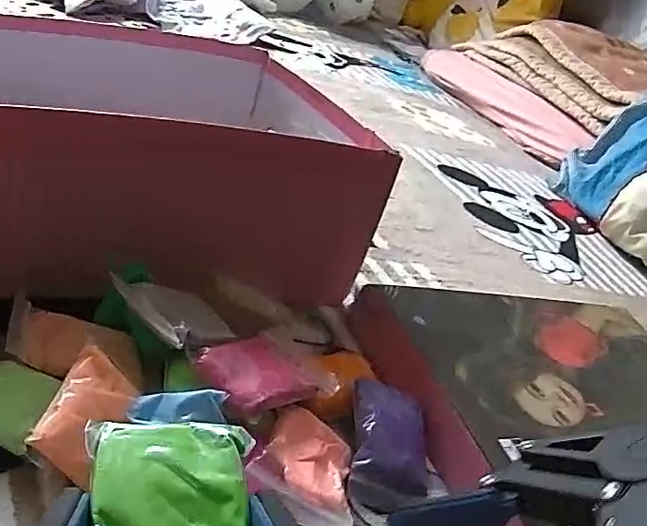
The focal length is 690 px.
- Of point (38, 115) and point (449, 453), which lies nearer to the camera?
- Point (38, 115)
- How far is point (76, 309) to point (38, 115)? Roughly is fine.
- Roughly 105 millimetres
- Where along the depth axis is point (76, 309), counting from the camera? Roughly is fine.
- Roughly 337 millimetres
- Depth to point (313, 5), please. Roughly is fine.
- Roughly 1561 millimetres
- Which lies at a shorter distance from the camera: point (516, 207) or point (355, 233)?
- Point (355, 233)
